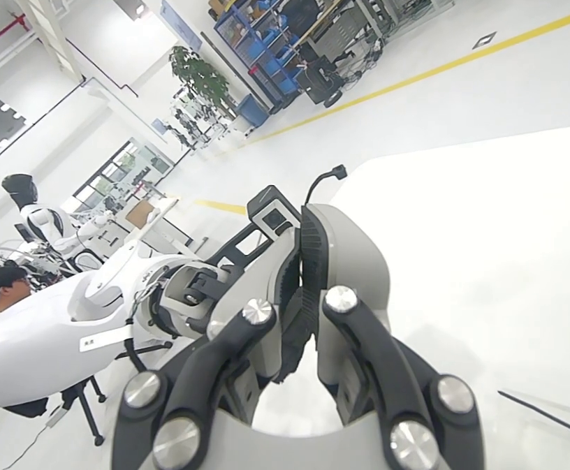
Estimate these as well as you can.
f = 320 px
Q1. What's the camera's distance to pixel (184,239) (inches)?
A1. 134.6 in, roughly.

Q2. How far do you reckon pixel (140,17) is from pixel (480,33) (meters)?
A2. roughly 5.682 m

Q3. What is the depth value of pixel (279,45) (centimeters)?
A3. It's roughly 433.1 cm from the lens.

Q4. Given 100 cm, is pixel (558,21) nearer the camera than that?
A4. No.

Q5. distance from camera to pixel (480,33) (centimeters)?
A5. About 216.2 cm from the camera.

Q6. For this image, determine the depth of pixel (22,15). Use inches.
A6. Maybe 199.5 in.

